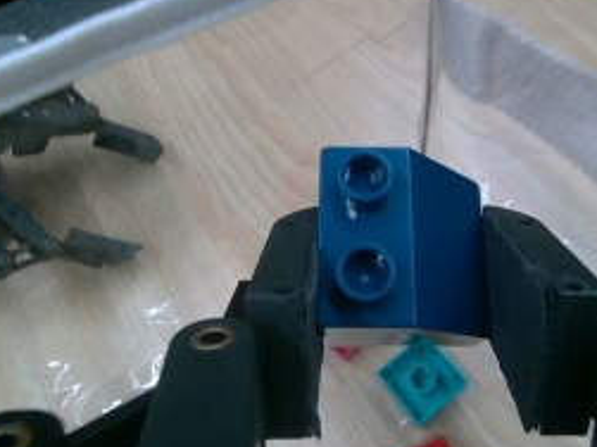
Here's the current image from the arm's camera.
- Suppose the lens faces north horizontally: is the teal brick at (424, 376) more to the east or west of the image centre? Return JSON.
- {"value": "east"}
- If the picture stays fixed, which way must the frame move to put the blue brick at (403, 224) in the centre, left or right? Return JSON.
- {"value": "right"}
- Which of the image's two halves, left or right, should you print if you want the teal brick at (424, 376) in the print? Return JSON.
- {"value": "right"}
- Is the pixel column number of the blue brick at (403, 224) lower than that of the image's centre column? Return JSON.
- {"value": "no"}
